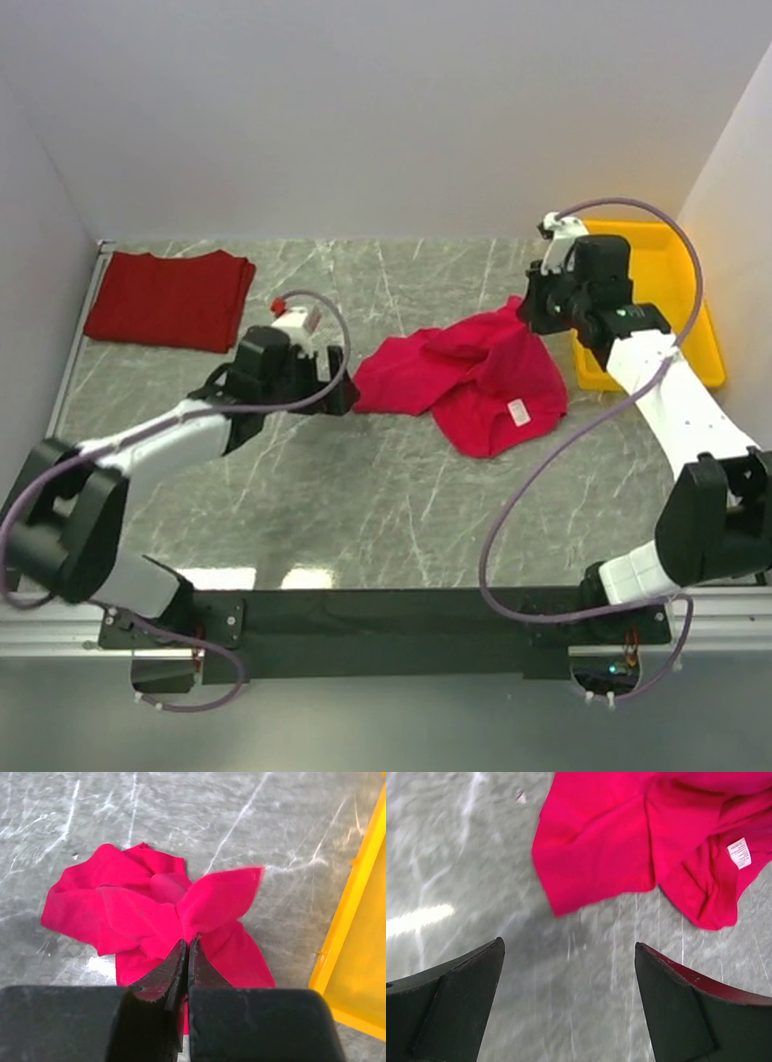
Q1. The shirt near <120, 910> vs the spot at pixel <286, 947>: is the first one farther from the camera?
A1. Nope.

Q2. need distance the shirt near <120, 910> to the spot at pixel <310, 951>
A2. About 0.248 metres.

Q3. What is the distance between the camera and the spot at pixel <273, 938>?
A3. About 0.323 metres.

